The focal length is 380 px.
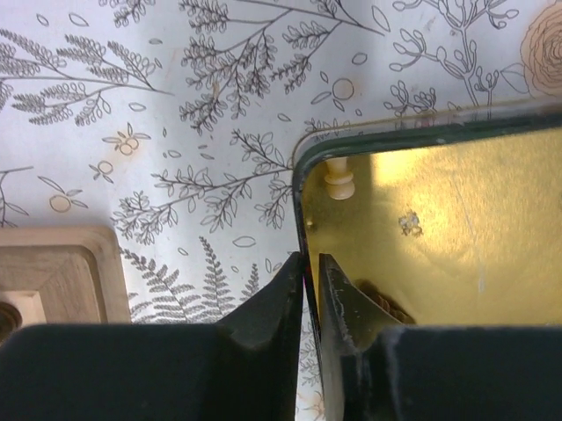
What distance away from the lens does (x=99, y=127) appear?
166 millimetres

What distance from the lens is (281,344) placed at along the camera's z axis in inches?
2.93

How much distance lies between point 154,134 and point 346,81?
0.084 meters

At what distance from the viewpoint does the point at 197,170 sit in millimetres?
171

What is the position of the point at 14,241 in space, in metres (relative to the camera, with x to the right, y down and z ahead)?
(-0.108, 0.013, 0.163)

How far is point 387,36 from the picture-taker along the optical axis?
0.152m

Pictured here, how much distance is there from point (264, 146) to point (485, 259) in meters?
0.119

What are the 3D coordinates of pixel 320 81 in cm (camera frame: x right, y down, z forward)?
(1.7, -5.4, 15.8)

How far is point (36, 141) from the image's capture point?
6.64 inches

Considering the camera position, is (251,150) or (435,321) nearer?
(251,150)

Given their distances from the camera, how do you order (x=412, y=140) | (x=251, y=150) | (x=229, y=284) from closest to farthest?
(x=412, y=140) < (x=251, y=150) < (x=229, y=284)

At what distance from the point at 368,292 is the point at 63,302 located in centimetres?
13.5

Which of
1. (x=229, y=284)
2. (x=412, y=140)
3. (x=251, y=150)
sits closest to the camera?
(x=412, y=140)

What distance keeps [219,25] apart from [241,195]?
0.070 metres

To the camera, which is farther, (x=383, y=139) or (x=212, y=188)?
(x=212, y=188)

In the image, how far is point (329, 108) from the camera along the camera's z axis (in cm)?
16.2

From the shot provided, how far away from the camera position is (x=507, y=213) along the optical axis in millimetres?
169

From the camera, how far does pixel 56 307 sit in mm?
165

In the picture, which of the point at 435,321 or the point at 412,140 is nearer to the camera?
the point at 412,140

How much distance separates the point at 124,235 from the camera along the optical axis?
0.182m

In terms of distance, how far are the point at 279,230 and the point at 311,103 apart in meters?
0.060

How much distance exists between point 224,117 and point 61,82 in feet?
0.216

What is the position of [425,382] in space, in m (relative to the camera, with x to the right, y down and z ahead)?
(0.012, 0.014, 0.030)
